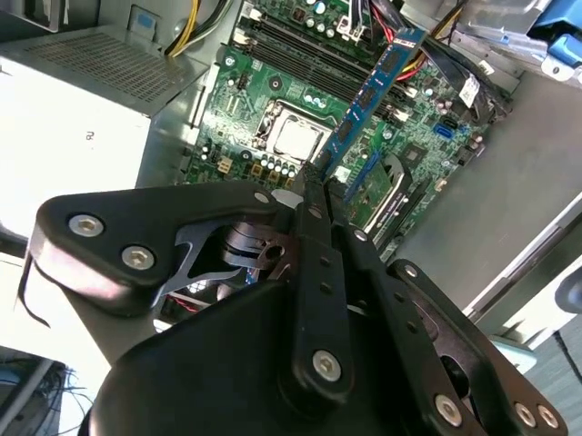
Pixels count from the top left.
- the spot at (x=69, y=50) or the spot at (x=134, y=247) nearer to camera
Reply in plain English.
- I'd say the spot at (x=134, y=247).
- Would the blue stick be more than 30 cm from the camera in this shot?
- no
